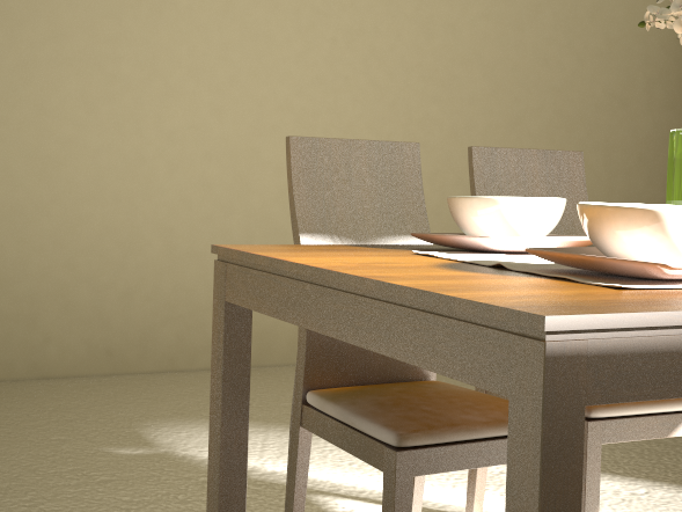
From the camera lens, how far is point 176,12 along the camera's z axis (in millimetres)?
4601

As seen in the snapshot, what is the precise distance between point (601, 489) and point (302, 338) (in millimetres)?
1445

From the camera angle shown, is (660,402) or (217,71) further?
(217,71)

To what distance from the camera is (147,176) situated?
4606 mm

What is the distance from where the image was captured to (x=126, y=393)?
4269mm

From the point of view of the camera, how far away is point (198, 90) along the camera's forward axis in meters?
4.69

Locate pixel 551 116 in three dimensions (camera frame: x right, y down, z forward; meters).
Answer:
(1.15, -0.77, 5.65)

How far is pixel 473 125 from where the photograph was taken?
5.42 meters

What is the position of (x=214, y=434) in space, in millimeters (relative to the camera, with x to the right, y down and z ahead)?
(-244, 343, 1993)

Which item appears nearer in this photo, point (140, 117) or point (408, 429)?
point (408, 429)

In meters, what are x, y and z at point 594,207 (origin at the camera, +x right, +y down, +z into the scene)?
(0.37, -0.07, 1.54)

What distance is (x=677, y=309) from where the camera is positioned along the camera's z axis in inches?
48.0

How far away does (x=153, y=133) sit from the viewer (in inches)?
181

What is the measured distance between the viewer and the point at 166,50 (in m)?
4.59

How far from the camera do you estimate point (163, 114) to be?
462cm

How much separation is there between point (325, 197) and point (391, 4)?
121 inches

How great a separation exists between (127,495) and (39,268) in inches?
68.3

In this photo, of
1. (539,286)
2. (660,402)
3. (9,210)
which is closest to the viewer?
(539,286)

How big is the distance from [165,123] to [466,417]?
2960mm

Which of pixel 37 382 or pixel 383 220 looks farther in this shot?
pixel 37 382

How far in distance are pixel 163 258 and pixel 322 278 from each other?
10.5 ft

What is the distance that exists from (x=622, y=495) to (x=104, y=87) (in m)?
2.71

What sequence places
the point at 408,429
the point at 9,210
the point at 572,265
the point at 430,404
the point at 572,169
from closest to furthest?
the point at 572,265, the point at 408,429, the point at 430,404, the point at 572,169, the point at 9,210
